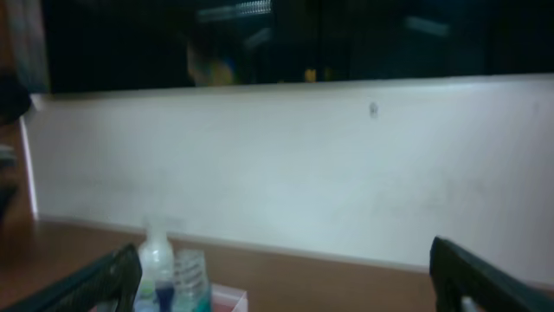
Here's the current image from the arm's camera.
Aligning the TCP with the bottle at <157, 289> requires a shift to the left.
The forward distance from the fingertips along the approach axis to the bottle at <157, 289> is 173 mm.
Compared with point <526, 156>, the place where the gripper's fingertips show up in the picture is lower.
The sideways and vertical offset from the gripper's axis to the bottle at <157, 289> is 147 mm to the left and 224 mm down.
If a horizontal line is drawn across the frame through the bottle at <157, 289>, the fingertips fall above it.
